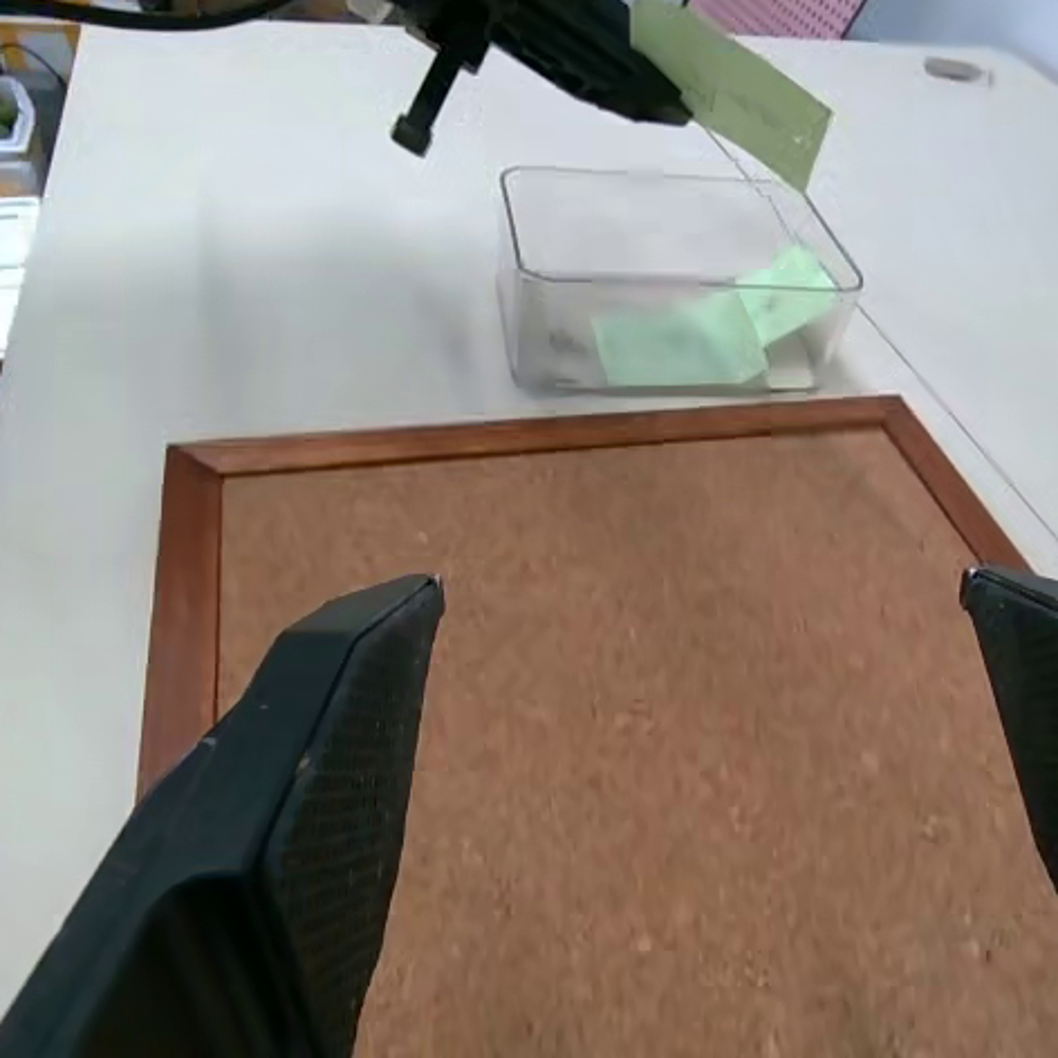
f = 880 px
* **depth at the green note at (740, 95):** 28.3 cm.
